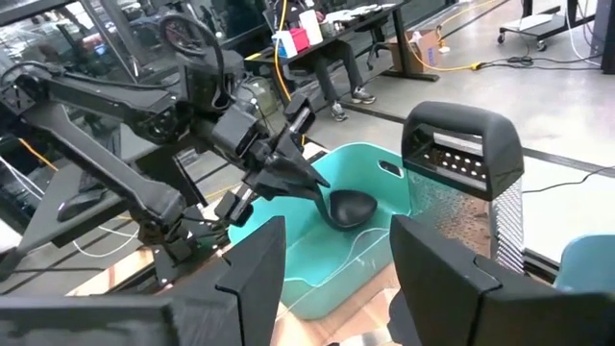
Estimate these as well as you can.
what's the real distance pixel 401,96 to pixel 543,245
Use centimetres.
I get 205.8 cm.
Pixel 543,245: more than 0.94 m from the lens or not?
yep
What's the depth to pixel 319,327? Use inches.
Depth: 16.8 in.
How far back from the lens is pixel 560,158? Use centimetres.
Approximately 170.9 cm.
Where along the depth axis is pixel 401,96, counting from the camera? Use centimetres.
The depth is 308.3 cm.
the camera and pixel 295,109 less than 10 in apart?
nope
